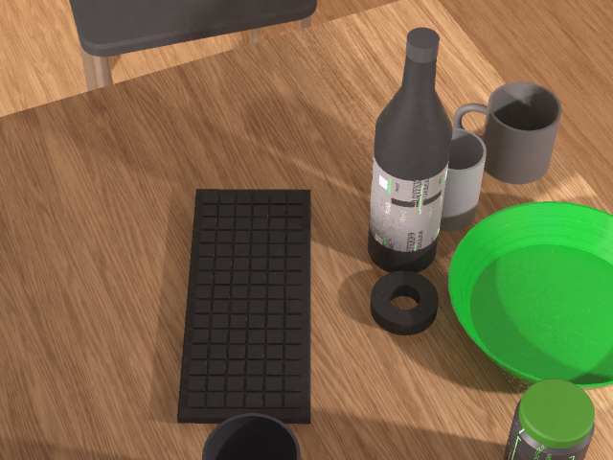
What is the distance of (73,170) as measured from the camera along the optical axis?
1408mm

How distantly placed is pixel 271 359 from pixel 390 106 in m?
0.280

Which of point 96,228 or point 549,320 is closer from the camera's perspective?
point 549,320

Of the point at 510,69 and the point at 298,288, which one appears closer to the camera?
the point at 298,288

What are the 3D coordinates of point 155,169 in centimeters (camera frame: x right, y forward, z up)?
(-17.6, 141.0, 7.1)

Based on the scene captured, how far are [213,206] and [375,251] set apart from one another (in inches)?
7.53

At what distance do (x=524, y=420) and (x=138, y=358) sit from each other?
0.410 m

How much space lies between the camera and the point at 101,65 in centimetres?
217.3

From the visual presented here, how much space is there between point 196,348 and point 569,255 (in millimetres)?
420

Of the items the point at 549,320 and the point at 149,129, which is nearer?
the point at 549,320

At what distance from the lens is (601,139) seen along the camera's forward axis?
263.7 cm

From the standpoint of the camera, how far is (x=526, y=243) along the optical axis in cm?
133.0

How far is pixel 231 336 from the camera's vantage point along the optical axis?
123.5cm

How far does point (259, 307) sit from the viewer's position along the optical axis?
4.133 feet

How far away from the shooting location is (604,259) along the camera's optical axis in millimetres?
1320

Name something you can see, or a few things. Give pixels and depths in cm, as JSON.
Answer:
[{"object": "keyboard", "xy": [248, 308], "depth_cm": 126.3}]

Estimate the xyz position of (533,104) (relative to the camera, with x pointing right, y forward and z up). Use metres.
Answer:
(0.264, 1.403, 0.145)

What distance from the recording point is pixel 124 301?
50.59 inches
